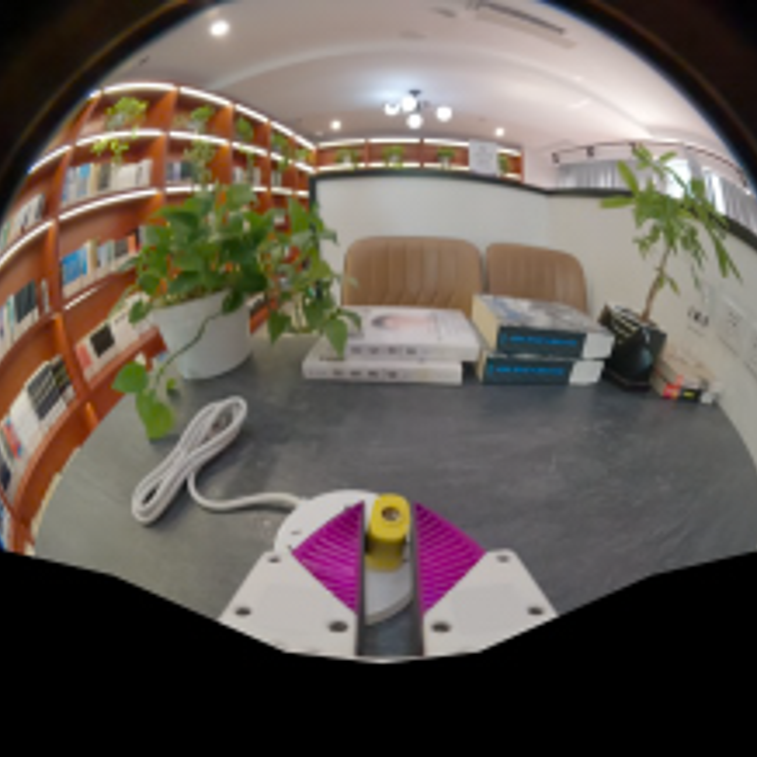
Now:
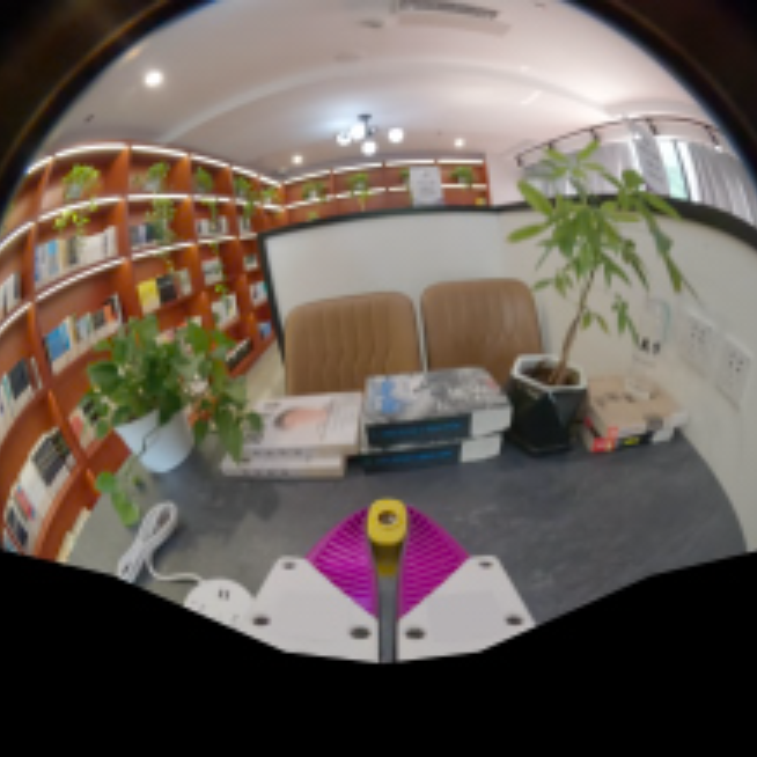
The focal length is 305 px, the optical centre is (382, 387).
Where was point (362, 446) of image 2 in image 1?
[488, 350]
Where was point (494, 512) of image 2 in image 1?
[611, 426]
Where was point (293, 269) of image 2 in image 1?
[342, 214]
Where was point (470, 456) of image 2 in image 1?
[576, 379]
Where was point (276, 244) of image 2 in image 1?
[327, 188]
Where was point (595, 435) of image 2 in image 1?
[665, 382]
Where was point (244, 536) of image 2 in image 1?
[350, 442]
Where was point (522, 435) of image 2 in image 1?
[615, 369]
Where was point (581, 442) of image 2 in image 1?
[654, 387]
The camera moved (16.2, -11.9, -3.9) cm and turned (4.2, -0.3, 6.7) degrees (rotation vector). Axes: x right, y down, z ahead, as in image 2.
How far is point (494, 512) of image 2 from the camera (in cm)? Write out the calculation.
Same point in image 1: (611, 426)
Lens distortion: too large to triangulate
Depth: about 34.1 cm
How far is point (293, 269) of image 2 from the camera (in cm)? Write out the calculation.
Same point in image 1: (342, 214)
Lens distortion: too large to triangulate
Depth: about 134.7 cm
